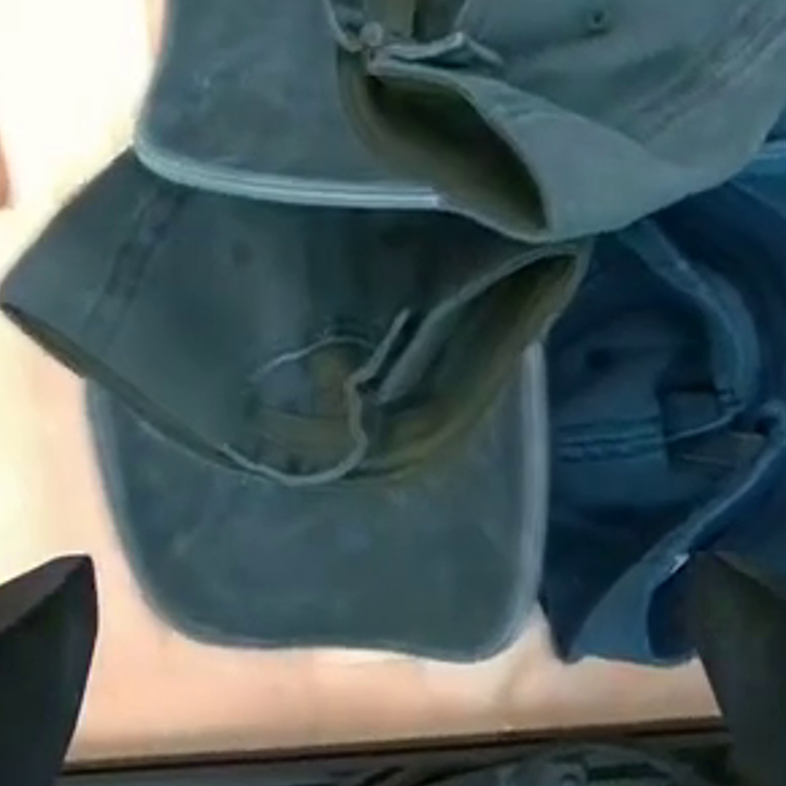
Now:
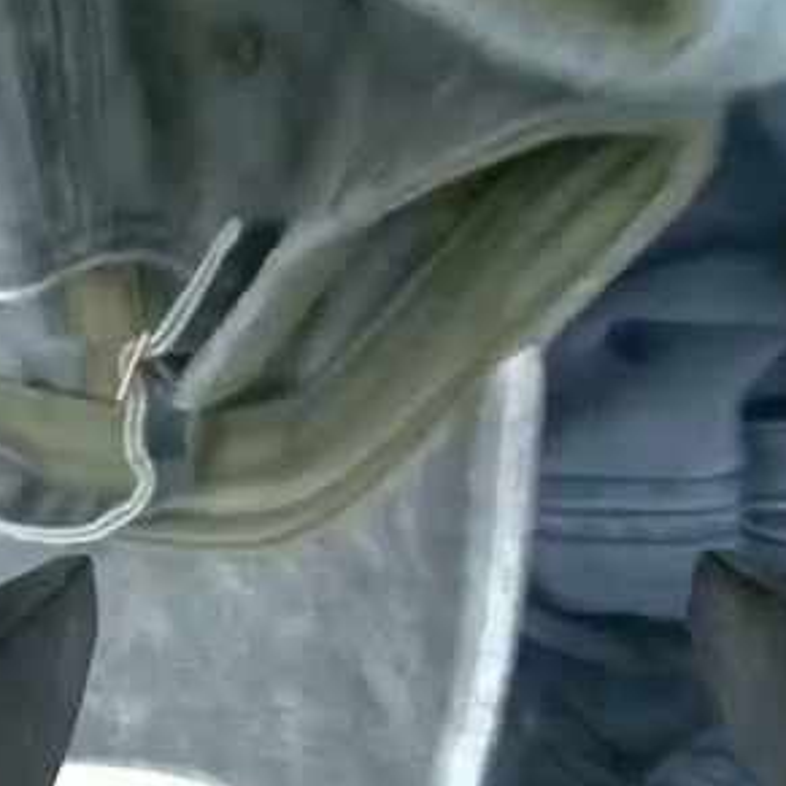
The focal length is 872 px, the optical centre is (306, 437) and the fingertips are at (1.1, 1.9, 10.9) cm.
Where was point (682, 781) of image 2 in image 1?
[637, 573]
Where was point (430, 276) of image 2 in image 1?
[495, 327]
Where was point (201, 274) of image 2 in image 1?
[388, 337]
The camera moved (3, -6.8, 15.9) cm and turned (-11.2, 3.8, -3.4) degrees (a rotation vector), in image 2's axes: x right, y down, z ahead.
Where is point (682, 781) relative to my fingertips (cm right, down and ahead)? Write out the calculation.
In image 1: (637, 573)
Lens distortion: small
With the camera's turn undone = (637, 573) rotated by (11.2, -3.8, 3.4) degrees = (565, 417)
Shift in y = 417 - 781 = -364 px
Pixels from centre = 417 - 437 = -20 px
Depth = (focal length × move down - pixels from centre × move ahead) / shift = (872 × (-6.8) - (-20) × 15.9) / (-364) = (-5929.6 - (-318)) / (-364) = -5611.6 / (-364) = 15.4 cm
Right of the camera = (x - centre x) × depth / focal length = (682 - 306) × 15.4 / 872 = 6.6 cm
Down from the camera = (y - centre y) × depth / focal length = (781 - 437) × 15.4 / 872 = 6.1 cm
From the fingertips = (right, down, depth) - fingertips = (6.6, 6.1, 15.4) - (1.1, 1.9, 10.9) = (5.5, 4.2, 4.5) cm
Between the fingers? no
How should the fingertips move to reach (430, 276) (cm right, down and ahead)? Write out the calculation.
In image 1: (495, 327)
Lens distortion: small
With the camera's turn undone = (495, 327) rotated by (11.2, -3.8, 3.4) degrees = (454, 160)
Shift in y = 160 - 276 = -116 px
Pixels from centre = 160 - 437 = -277 px
Depth = (focal length × move down - pixels from centre × move ahead) / shift = (872 × (-6.8) - (-277) × 15.9) / (-116) = (-5929.6 - (-4404.3)) / (-116) = -1525.3 / (-116) = 13.1 cm
Right of the camera = (x - centre x) × depth / focal length = (430 - 306) × 13.1 / 872 = 1.9 cm
Down from the camera = (y - centre y) × depth / focal length = (276 - 437) × 13.1 / 872 = -2.4 cm
From the fingertips = (right, down, depth) - fingertips = (1.9, -2.4, 13.1) - (1.1, 1.9, 10.9) = (0.8, -4.3, 2.2) cm
Between the fingers? no
